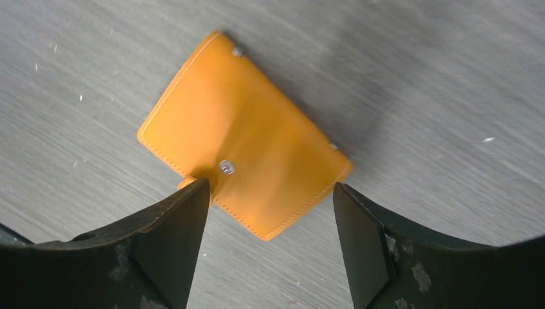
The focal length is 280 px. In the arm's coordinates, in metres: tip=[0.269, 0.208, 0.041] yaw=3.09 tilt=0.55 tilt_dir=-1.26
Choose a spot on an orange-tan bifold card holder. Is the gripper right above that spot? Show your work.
Orange-tan bifold card holder: pixel (225, 130)
Going straight down, the gripper lands at: (272, 179)
Error right in the picture ≈ -0.026 m
Error up in the picture ≈ 0.028 m
Picture right, in the arm's axes = (cos(yaw), sin(yaw)) = (cos(3.09), sin(3.09)) = (-0.999, 0.052)
Picture up, in the arm's axes = (-sin(yaw), cos(yaw)) = (-0.052, -0.999)
Move = error right × picture right + error up × picture up = -0.026 × (-0.999, 0.052) + 0.028 × (-0.052, -0.999) = (0.025, -0.029) m
Target = tip + move = (0.269, 0.208) + (0.025, -0.029) = (0.294, 0.179) m
Distance to move = √(0.025² + (-0.029)²) = 0.038 m
Lined up (within 0.02 m)? 0.038 ≥ 0.02, so no
